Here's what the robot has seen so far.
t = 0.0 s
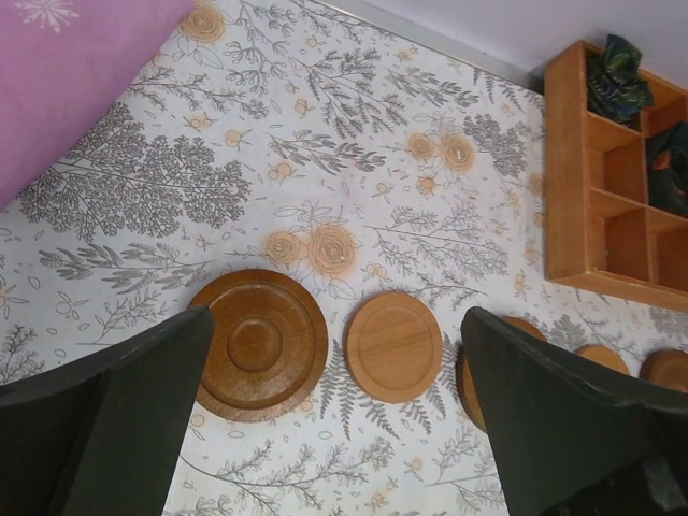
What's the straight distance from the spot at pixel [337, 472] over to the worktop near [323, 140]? 0.270 m
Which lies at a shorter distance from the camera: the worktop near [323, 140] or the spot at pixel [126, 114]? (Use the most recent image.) The spot at pixel [126, 114]
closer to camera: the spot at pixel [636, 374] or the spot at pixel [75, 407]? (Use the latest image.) The spot at pixel [75, 407]
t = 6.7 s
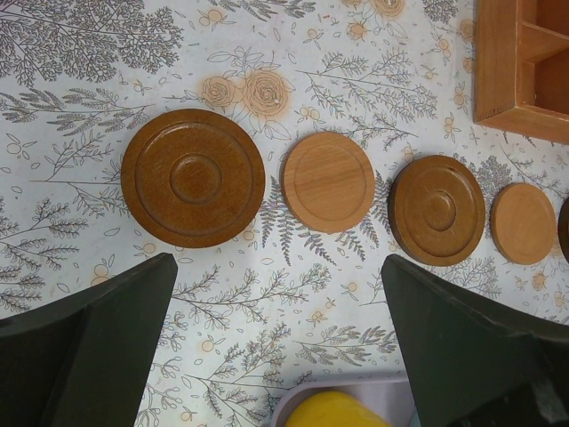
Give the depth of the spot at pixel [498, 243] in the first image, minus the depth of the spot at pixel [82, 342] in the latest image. 0.330 m
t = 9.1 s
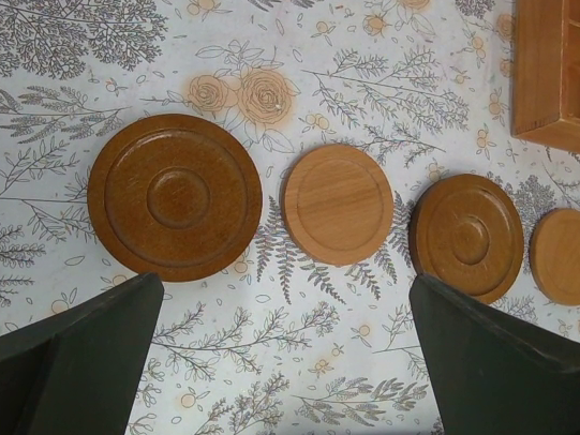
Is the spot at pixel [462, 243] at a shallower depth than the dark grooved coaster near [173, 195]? No
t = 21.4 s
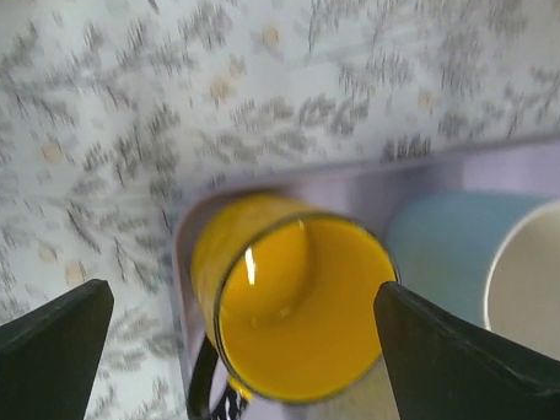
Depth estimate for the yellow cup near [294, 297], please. 0.286 m
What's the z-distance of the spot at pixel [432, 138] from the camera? 0.316 m
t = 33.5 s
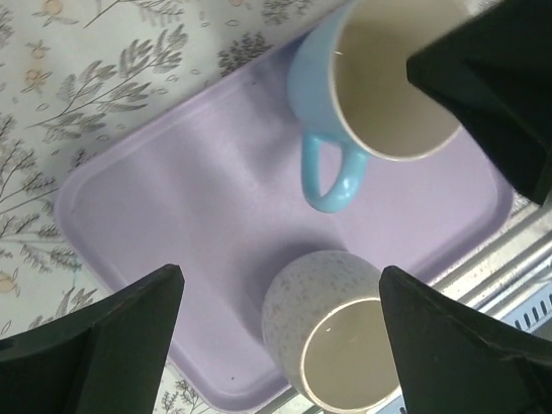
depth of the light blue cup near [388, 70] 0.236 m
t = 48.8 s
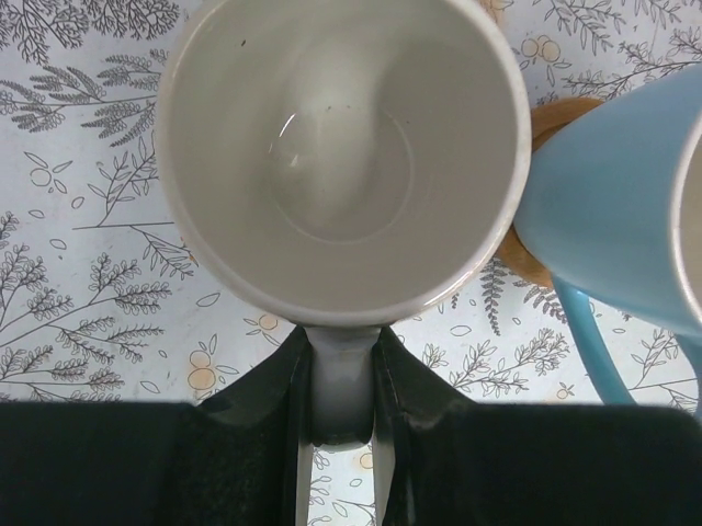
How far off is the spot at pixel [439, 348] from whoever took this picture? 0.213 m
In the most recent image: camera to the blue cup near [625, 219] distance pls 0.112 m
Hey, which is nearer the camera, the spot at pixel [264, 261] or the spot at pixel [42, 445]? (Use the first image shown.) The spot at pixel [42, 445]
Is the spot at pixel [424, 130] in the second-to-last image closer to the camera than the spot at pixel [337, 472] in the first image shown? Yes
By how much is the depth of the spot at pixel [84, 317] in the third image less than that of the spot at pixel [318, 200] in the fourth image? 0.194 m
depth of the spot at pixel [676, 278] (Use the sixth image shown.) 0.099 m
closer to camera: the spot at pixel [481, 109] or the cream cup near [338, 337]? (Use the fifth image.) The spot at pixel [481, 109]
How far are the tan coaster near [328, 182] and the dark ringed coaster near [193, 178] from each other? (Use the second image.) 0.116 m
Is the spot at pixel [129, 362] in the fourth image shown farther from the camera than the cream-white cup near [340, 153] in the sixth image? Yes
